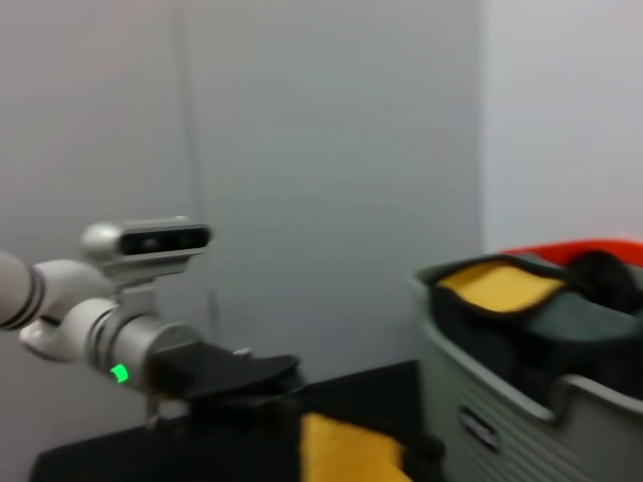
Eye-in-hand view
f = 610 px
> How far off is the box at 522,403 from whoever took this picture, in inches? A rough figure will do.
16in
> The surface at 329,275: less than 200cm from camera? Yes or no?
Yes
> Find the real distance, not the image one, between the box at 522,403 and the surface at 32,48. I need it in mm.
592mm
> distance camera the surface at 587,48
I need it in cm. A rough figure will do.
66cm
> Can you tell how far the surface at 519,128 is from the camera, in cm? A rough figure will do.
77cm
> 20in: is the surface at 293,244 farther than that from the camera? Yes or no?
Yes
